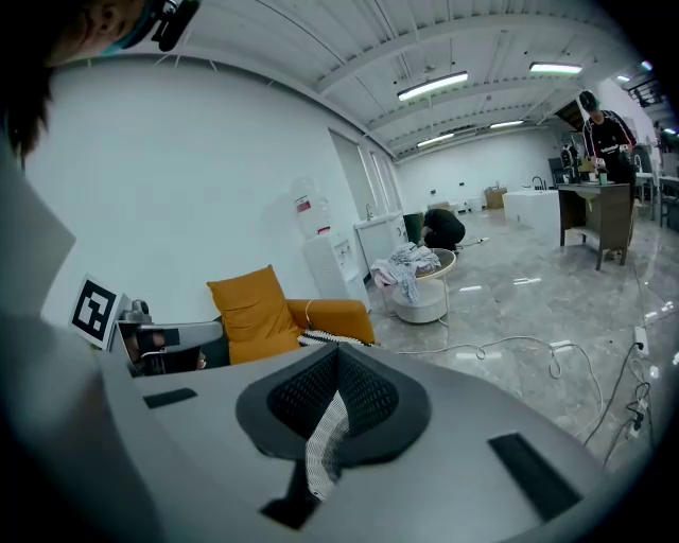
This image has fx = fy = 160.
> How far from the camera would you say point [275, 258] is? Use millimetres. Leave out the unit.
1075
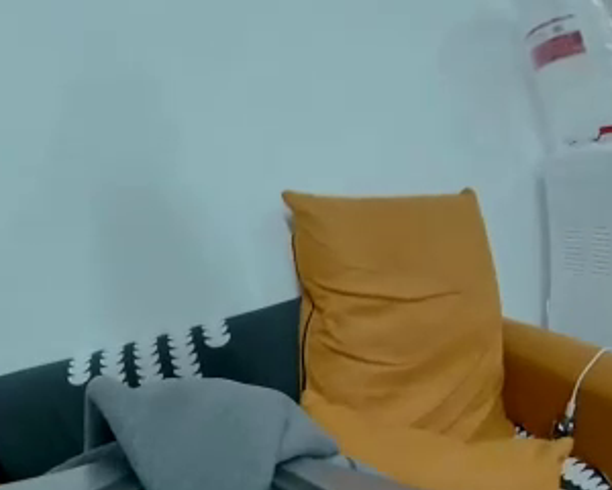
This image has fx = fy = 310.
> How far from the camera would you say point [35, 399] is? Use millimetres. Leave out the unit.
355
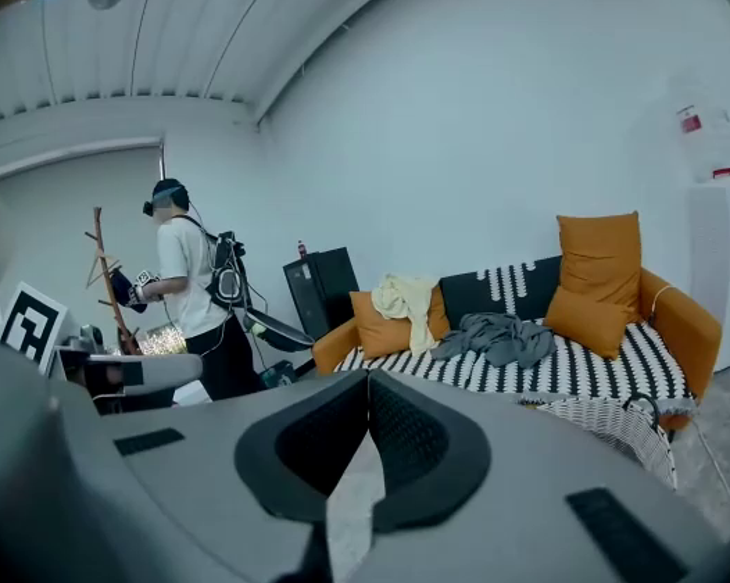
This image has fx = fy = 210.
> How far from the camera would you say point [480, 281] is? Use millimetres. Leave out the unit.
1015
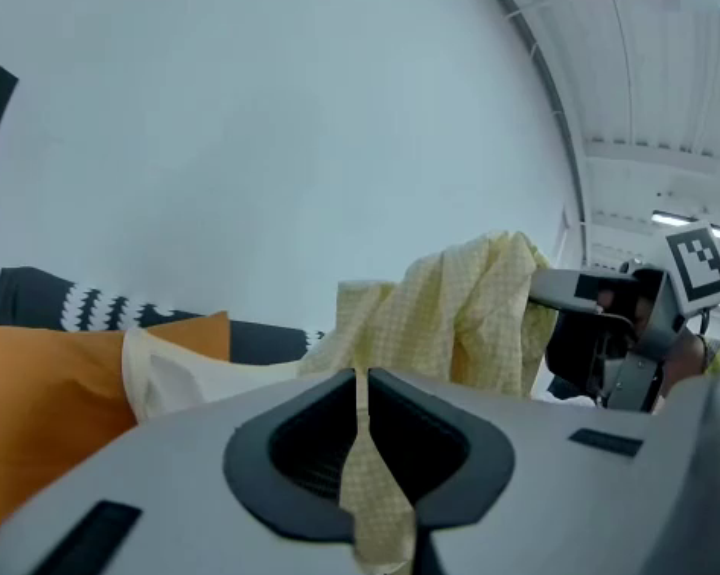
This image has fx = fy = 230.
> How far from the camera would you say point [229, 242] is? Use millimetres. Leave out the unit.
469
